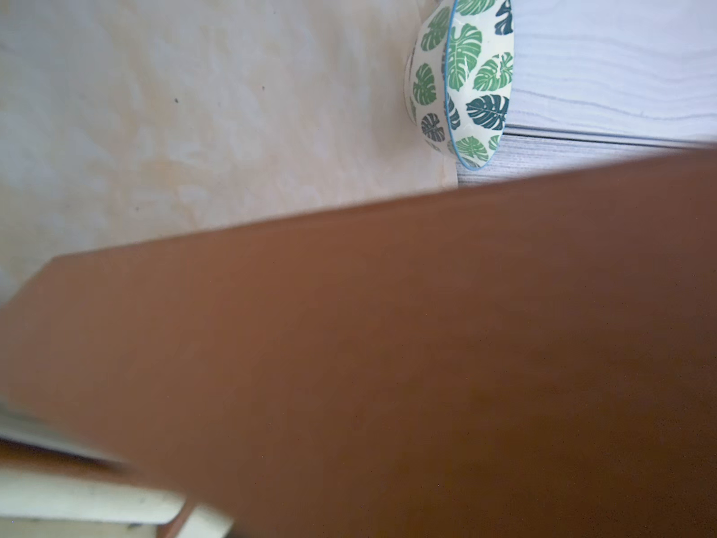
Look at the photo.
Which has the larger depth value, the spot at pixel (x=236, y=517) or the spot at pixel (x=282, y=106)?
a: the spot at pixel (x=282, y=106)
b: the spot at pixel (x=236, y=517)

a

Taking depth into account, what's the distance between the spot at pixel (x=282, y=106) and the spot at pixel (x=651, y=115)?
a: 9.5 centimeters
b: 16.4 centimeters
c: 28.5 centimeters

c

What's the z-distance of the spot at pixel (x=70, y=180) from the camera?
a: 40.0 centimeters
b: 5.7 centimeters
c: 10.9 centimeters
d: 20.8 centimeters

c

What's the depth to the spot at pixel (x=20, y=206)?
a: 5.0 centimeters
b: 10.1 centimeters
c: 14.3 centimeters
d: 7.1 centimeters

b

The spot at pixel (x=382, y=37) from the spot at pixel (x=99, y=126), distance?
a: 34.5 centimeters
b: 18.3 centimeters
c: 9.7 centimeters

b

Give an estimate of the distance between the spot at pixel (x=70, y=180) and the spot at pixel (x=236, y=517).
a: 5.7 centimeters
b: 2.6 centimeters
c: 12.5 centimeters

c

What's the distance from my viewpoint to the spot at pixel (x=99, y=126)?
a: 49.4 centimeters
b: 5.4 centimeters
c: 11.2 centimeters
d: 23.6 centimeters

c

